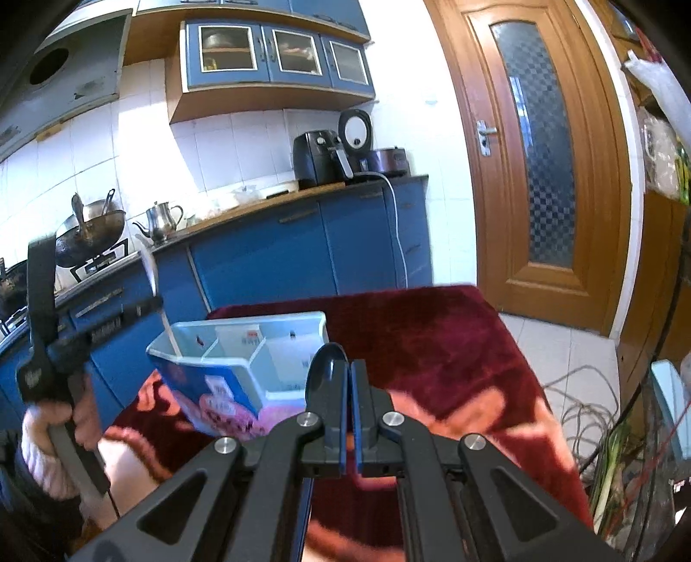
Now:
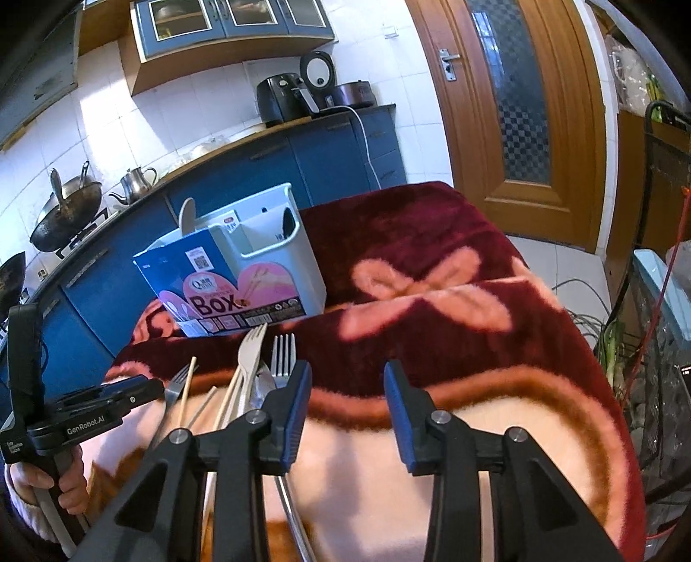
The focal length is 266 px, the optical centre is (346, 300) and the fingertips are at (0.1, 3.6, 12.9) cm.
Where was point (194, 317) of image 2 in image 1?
[207, 423]
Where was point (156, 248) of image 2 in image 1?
[174, 361]
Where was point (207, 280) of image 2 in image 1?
[226, 404]
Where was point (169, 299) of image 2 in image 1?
[182, 399]
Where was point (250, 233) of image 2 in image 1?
[276, 353]
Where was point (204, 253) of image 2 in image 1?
[225, 384]
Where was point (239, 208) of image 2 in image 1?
[265, 325]
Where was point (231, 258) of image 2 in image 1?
[253, 394]
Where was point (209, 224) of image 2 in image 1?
[232, 339]
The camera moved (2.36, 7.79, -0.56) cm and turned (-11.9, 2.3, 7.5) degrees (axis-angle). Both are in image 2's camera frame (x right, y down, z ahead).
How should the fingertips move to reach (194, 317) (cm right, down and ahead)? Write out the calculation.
Same point in image 1: (207, 423)
Lens distortion: too large to triangulate
Estimated depth ~ 25.2 cm
Right of the camera ~ -16.3 cm
Down from the camera ~ 1.9 cm
Offset = (right, down, depth) - fingertips = (-16.3, 1.9, 25.2) - (0.1, 3.6, 12.9) = (-16.4, -1.7, 12.3) cm
Between the fingers? no
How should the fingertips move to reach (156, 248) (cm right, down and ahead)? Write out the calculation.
Same point in image 1: (174, 361)
Lens distortion: too large to triangulate
Estimated depth ~ 19.6 cm
Right of the camera ~ -17.5 cm
Down from the camera ~ -4.8 cm
Offset = (right, down, depth) - fingertips = (-17.5, -4.8, 19.6) - (0.1, 3.6, 12.9) = (-17.6, -8.4, 6.7) cm
Between the fingers? no
